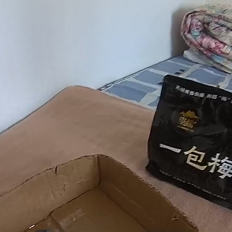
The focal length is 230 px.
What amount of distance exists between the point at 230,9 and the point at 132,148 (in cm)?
82.2

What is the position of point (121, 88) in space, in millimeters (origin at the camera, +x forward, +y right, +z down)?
(669, 17, -80)

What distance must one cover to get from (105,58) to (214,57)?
536 millimetres

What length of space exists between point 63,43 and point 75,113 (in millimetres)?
178

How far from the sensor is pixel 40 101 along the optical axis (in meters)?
0.523

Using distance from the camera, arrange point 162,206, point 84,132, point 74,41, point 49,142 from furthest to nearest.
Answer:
point 74,41 → point 84,132 → point 49,142 → point 162,206

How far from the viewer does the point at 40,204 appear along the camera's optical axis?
0.256 metres

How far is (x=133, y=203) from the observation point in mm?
263

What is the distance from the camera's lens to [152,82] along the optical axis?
0.746 meters

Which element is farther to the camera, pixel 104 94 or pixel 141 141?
pixel 104 94

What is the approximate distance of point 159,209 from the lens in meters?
0.229

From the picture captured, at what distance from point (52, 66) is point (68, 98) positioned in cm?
8.6

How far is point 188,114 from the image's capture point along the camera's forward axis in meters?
0.304

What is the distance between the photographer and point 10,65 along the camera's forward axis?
42.8 cm

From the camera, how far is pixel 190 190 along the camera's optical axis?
31.4 centimetres

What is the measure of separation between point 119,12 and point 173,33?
0.441 m

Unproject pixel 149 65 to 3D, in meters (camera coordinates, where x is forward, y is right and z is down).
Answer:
(0.924, 0.135, -0.210)

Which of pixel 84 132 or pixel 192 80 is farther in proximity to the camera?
pixel 84 132

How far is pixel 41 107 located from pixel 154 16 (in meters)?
0.577

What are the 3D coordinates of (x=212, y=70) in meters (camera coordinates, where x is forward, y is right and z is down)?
(0.922, 0.408, -0.211)

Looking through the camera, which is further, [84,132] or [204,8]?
[204,8]

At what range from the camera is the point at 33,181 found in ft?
0.805

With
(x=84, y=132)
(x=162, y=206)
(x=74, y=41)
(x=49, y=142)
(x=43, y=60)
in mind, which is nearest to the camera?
(x=162, y=206)
